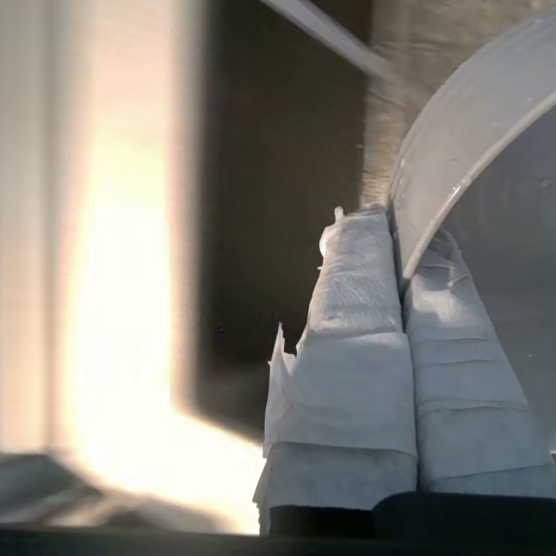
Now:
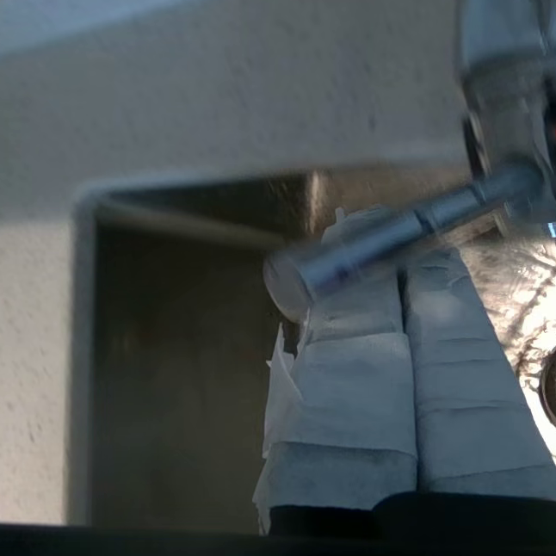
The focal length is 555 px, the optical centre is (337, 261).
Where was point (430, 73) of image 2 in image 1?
out of view
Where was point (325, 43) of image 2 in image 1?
out of view
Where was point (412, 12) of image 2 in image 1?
out of view
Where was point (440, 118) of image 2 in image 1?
out of view
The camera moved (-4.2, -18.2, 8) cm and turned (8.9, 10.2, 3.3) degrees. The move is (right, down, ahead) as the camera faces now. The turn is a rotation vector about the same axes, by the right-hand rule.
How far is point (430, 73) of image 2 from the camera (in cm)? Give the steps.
Same point in image 1: out of view, so can't triangulate
Depth ~ 18.5 cm
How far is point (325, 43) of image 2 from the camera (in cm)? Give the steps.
Same point in image 1: out of view, so can't triangulate
Depth ~ 20.0 cm
